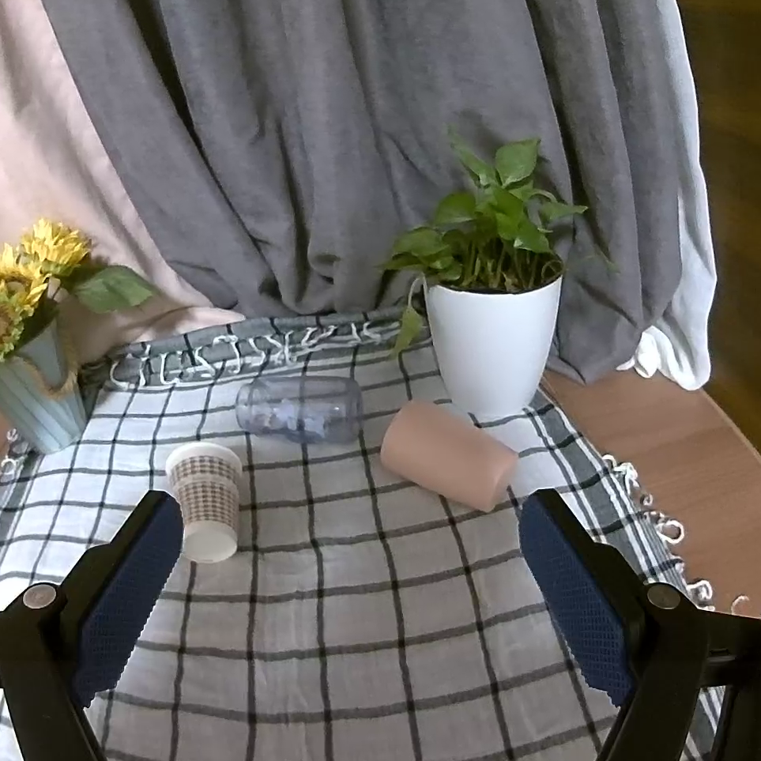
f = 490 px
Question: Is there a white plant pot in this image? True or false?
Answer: True

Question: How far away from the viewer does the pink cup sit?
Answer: About 0.40 meters

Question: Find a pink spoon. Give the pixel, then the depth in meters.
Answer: Not visible

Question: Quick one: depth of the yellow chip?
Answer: Yellow chip not found

